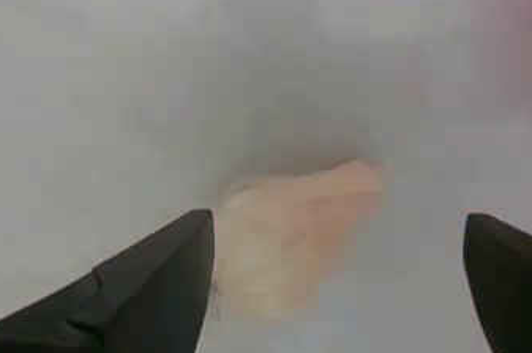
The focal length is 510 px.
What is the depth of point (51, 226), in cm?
18.2
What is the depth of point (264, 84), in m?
0.172
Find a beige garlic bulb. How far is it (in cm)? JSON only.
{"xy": [286, 234], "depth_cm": 15.1}
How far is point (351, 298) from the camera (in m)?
0.196
